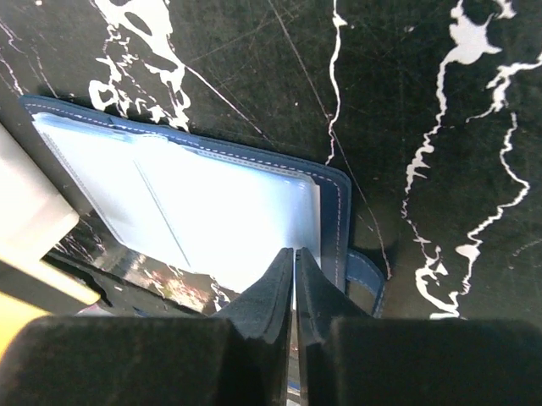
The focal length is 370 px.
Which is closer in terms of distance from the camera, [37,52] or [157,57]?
[157,57]

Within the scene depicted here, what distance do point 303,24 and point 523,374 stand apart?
3.32 inches

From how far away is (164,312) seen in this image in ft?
1.250

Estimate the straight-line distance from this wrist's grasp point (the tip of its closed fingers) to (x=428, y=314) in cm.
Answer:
6.5

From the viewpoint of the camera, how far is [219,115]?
0.416ft

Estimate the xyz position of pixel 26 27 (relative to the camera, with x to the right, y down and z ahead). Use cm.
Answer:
(-9.0, -6.5, 14.3)

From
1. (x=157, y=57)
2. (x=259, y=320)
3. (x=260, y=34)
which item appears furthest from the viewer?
(x=157, y=57)

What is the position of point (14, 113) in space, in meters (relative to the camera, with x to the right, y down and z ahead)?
(-0.134, -0.047, 0.202)

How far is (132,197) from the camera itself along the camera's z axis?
0.600 feet

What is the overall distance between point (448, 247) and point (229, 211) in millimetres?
86

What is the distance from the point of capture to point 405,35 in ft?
0.259

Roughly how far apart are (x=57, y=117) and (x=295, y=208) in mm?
116

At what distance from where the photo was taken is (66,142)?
171 mm

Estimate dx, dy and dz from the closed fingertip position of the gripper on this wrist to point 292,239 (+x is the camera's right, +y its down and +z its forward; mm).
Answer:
(0, -6, 1)

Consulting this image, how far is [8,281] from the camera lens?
0.521ft

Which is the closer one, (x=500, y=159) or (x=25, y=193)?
(x=500, y=159)

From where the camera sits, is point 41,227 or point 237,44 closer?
point 237,44

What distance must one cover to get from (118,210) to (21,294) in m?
0.057

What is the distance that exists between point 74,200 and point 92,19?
162 millimetres

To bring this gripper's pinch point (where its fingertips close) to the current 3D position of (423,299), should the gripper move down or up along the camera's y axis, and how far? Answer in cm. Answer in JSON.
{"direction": "down", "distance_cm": 1.9}

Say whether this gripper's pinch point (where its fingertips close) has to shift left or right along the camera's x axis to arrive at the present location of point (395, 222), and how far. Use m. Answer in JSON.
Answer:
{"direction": "right", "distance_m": 0.033}

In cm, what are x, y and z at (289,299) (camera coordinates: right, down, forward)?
(0.5, 2.4, 9.0)

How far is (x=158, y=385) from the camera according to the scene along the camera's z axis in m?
0.031

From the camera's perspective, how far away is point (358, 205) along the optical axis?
0.125 m

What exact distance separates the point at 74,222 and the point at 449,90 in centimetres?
26.1

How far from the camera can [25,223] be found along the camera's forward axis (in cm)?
23.8

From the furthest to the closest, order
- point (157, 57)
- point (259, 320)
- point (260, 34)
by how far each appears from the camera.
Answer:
point (157, 57) → point (260, 34) → point (259, 320)
